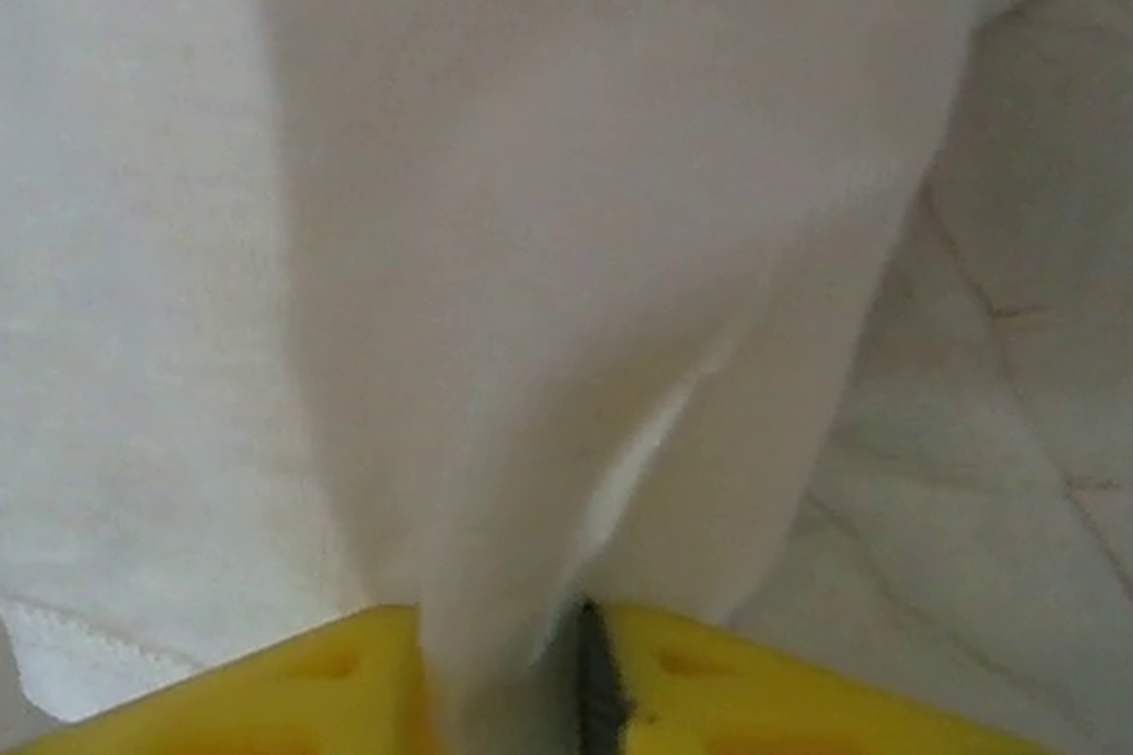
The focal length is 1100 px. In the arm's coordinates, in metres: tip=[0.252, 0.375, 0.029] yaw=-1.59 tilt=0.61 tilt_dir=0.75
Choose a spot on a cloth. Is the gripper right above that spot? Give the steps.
Cloth: at (357, 37)
Going straight down, the gripper lands at: (508, 661)
Offset right in the image: about -0.010 m
Offset up in the image: about 0.052 m
Image right, in the arm's axes = (cos(yaw), sin(yaw)) = (cos(-1.59), sin(-1.59)) = (-0.019, -1.000)
Image up, in the arm's axes = (-sin(yaw), cos(yaw)) = (1.000, -0.019)
Move = offset right * image right + offset up * image up = -0.010 * (-0.019, -1.000) + 0.052 * (1.000, -0.019) = (0.052, 0.009) m
Target = tip + move = (0.252, 0.375) + (0.052, 0.009) = (0.304, 0.384) m
Length of the move = sqrt(0.052^2 + 0.009^2) = 0.053 m
Lined up (within 0.02 m)? 0.053 >= 0.02, so no
